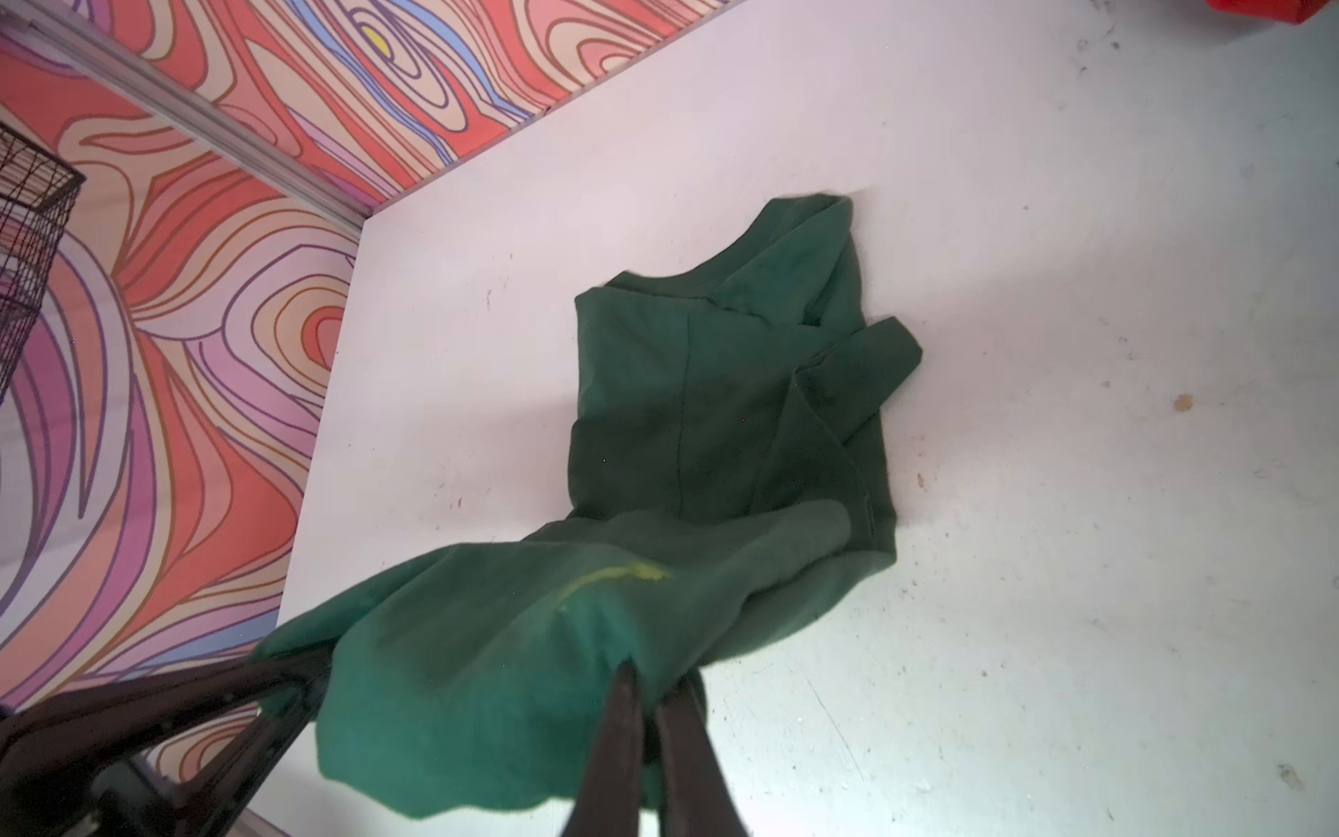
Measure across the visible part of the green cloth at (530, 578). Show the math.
Real span ≈ 32.4 cm
Endpoints: (317, 734), (887, 319)
Span in the image = √((887 − 317)² + (734 − 319)²) = 705 px
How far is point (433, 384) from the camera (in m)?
0.517
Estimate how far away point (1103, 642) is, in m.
0.207
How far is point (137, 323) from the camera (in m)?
0.534
